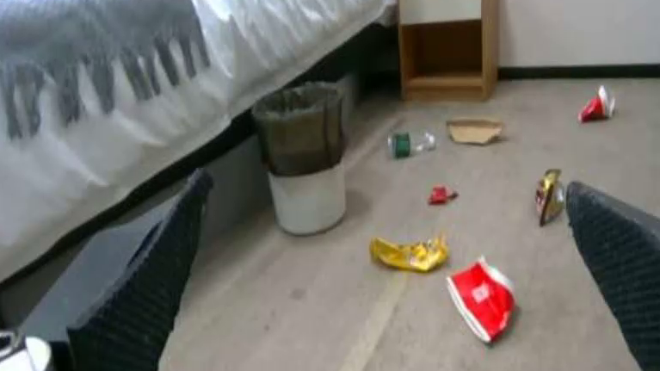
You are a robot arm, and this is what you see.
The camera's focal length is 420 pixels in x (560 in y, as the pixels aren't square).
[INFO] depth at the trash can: 1011 mm
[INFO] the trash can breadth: 191 mm
